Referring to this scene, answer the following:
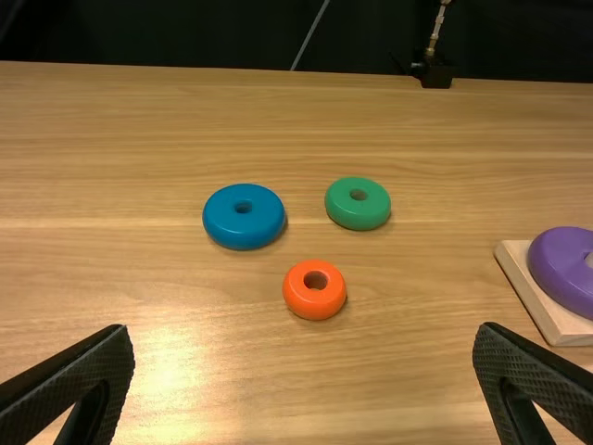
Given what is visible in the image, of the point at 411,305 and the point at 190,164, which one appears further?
the point at 190,164

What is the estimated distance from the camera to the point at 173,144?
394 mm

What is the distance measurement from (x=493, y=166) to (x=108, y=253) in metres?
0.40

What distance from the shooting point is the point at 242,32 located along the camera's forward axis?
60.3cm

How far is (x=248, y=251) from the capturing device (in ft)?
0.94

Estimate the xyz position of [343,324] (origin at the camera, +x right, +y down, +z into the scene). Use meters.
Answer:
(0.029, 0.069, 0.243)

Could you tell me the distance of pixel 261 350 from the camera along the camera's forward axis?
22.5cm

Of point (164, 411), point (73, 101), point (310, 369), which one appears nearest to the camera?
point (164, 411)

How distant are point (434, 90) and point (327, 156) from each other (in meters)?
0.27

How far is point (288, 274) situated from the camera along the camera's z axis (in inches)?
9.80

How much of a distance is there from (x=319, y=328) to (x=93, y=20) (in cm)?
60.7

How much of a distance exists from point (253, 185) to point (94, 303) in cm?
15.0

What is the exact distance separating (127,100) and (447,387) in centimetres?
47.1

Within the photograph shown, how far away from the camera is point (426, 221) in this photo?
32.7cm

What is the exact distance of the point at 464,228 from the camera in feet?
1.06

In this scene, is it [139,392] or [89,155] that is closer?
[139,392]

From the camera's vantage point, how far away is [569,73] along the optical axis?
70.3 cm

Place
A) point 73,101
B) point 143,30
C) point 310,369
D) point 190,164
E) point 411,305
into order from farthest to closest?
1. point 143,30
2. point 73,101
3. point 190,164
4. point 411,305
5. point 310,369

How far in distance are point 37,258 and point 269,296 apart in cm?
17.5

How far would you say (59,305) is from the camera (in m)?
0.24

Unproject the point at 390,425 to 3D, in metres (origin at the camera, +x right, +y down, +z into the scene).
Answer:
(0.050, 0.113, 0.197)

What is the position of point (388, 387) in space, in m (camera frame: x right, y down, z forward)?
(0.053, 0.099, 0.213)

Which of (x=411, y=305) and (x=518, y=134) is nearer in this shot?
(x=411, y=305)
